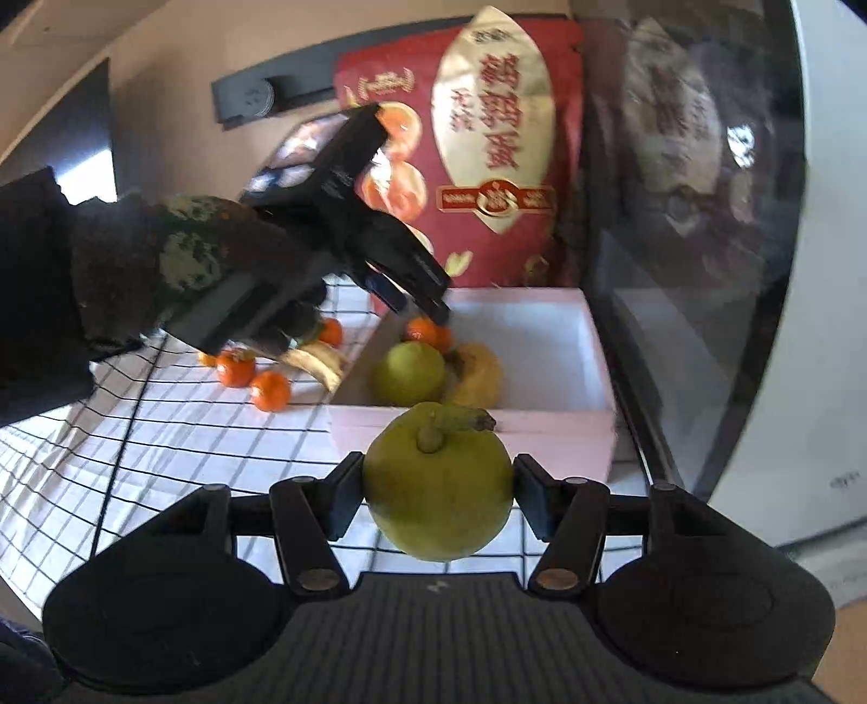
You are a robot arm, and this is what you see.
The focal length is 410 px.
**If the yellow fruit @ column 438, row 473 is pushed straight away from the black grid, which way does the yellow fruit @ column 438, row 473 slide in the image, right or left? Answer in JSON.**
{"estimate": "right"}

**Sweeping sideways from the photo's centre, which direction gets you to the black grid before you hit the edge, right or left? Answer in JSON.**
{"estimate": "left"}

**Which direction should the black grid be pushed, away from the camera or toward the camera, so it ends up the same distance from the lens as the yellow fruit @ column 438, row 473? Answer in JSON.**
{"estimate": "toward the camera"}

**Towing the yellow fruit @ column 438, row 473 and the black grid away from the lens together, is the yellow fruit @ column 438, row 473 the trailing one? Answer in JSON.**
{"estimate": "yes"}

